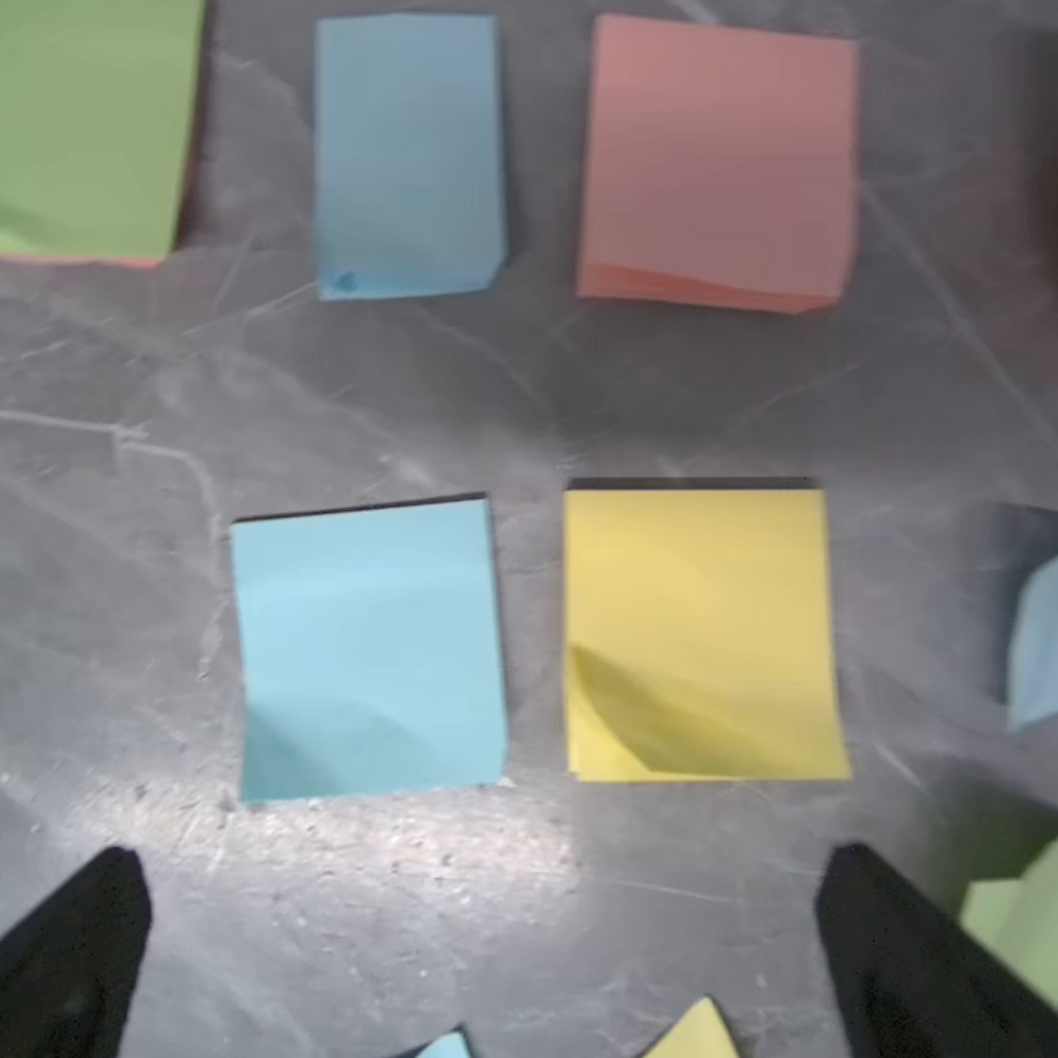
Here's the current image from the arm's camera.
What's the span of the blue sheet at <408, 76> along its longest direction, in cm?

It's about 8.0 centimetres long.

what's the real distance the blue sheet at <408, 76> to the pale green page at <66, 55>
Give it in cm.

Straight line: 9.9 centimetres.

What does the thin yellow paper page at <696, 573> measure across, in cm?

7.8 centimetres, roughly.

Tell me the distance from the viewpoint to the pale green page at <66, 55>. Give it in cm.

Its depth is about 20.0 centimetres.

